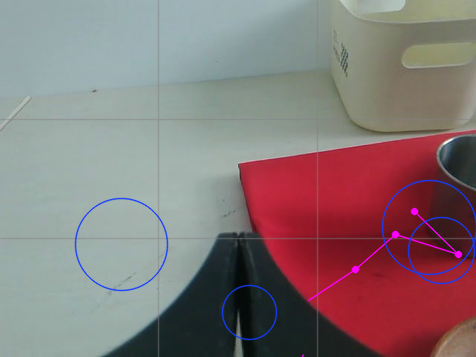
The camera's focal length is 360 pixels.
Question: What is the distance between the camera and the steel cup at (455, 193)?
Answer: ~281 millimetres

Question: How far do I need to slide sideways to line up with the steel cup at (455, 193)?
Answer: right by 165 millimetres

